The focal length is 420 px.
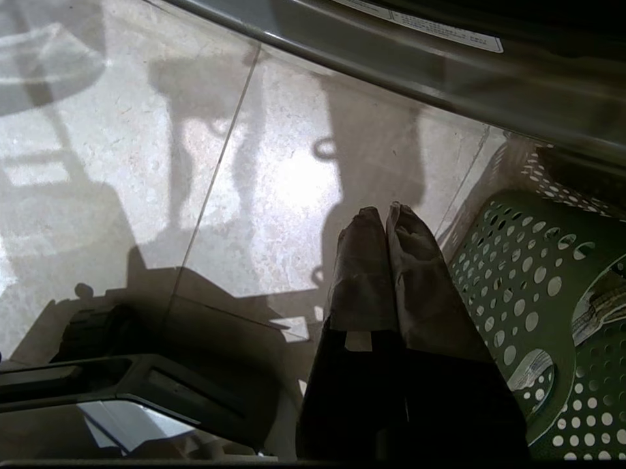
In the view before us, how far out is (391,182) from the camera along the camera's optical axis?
24.33 inches

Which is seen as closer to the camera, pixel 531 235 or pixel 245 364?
pixel 531 235

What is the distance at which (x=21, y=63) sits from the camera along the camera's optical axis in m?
0.567

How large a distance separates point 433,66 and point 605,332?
0.561 meters

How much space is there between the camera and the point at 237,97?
0.582 metres

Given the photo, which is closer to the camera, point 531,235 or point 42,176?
point 531,235

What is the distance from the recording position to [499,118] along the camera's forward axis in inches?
10.21

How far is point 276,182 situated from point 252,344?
276 mm

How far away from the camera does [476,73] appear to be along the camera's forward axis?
0.818 feet

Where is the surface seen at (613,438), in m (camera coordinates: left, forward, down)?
(-0.408, 0.528, 0.278)

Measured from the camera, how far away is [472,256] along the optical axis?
22.38 inches

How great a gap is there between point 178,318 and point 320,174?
0.323m

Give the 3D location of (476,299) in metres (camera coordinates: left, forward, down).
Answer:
(-0.201, 0.500, 0.080)

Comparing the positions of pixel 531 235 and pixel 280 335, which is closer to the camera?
pixel 531 235

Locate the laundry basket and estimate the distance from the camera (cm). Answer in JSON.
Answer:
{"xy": [615, 339], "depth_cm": 57.7}

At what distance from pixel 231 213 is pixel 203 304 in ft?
0.518

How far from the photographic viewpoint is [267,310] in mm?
681

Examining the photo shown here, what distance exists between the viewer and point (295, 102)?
58.4 centimetres
